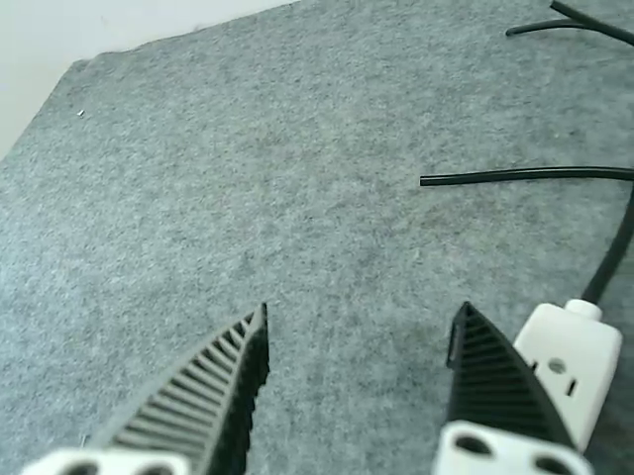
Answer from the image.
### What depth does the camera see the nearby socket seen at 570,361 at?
approx. 14.8 cm

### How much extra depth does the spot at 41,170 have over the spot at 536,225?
approx. 18.5 cm

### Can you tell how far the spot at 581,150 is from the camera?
approx. 21.3 cm

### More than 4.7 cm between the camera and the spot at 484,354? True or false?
true

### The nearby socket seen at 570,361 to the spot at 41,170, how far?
approx. 40.9 cm

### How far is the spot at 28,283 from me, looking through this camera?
approx. 30.5 cm

